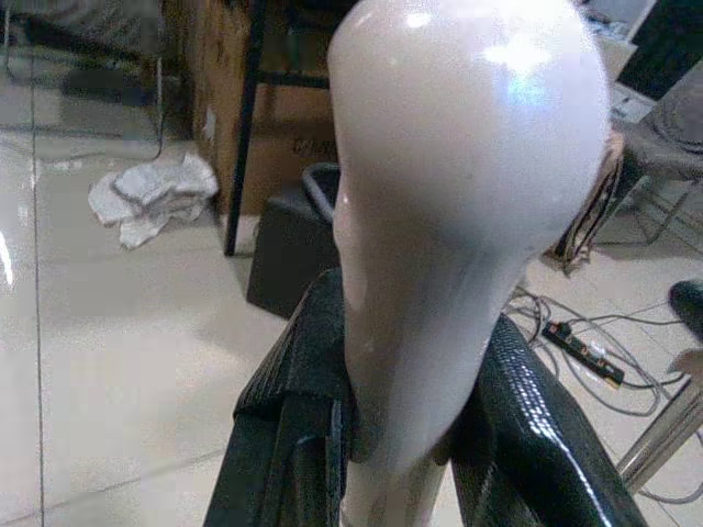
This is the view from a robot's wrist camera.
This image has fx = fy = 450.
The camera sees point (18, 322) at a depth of 33.8 inches.
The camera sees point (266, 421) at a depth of 2.4 inches.
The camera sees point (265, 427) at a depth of 2.4 inches.
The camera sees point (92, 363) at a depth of 33.1 inches.
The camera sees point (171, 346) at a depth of 35.7 inches.
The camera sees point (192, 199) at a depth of 45.5 inches.
